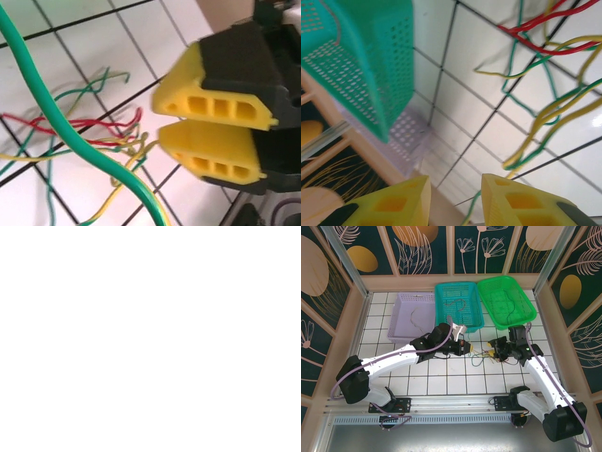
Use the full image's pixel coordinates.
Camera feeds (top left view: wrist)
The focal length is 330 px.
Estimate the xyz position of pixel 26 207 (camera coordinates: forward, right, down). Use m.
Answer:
(0.264, -0.101, 0.077)

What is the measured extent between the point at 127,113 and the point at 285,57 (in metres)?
0.236

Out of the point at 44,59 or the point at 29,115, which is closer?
the point at 29,115

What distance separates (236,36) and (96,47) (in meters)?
0.233

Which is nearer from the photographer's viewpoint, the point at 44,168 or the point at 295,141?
the point at 295,141

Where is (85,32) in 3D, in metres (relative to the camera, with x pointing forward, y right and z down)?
(0.372, -0.070, -0.087)

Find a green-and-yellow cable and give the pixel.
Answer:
(105, 154)

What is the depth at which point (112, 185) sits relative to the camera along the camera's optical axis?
324 mm

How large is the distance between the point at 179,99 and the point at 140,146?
8.30 inches

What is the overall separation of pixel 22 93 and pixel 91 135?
75 mm

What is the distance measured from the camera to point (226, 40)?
0.548 feet

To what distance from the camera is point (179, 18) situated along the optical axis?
0.507 m

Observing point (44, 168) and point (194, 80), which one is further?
point (44, 168)

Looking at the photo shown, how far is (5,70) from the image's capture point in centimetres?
29.5

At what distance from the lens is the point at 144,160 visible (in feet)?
1.183

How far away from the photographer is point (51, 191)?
0.925 feet

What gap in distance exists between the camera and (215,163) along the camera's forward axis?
0.615ft

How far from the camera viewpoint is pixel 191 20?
52.9 cm
